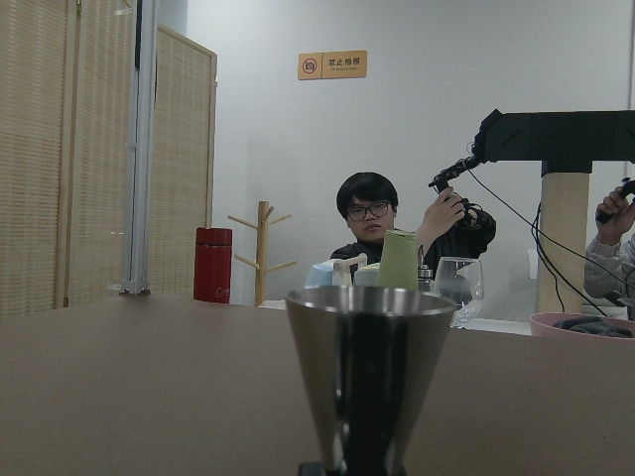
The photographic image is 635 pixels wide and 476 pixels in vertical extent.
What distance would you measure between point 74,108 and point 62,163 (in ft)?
0.504

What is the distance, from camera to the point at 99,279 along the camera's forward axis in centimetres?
140.8

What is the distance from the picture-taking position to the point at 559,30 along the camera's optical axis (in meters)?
2.313

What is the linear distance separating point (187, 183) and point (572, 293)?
137.6 cm

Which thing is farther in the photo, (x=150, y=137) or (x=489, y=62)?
(x=489, y=62)

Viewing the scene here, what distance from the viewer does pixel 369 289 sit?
172 mm

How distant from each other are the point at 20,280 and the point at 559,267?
1324 millimetres

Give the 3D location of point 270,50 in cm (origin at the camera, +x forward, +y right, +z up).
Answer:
(271.2, -28.1, 112.1)

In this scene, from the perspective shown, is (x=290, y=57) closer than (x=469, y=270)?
No

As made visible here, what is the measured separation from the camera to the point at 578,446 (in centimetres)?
29.6

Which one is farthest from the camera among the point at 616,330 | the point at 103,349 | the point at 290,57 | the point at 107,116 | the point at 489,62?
the point at 290,57

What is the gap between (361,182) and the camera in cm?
150.4

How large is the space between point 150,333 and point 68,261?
85.5 centimetres

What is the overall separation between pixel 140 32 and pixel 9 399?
0.627 meters

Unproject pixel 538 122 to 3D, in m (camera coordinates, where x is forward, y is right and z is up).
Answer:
(1.149, 0.548, 0.295)

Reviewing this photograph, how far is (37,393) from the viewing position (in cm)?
34.6

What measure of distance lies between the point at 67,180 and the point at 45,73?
0.271 meters

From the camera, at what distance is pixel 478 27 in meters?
2.414

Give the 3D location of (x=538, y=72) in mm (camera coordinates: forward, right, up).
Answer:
(2342, 1119, 854)

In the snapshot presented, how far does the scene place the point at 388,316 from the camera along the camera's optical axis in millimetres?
124

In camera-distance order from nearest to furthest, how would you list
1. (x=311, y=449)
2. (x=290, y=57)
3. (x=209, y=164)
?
(x=311, y=449)
(x=209, y=164)
(x=290, y=57)

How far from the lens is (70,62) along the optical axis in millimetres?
1206

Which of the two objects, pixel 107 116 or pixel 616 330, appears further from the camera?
pixel 107 116
